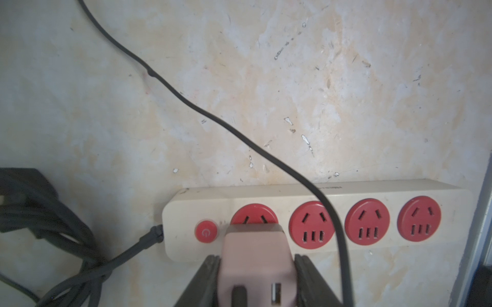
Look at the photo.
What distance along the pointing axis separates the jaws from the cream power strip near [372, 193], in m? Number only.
0.043
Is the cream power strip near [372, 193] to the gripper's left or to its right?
right
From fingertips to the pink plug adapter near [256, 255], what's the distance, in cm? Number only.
1.4
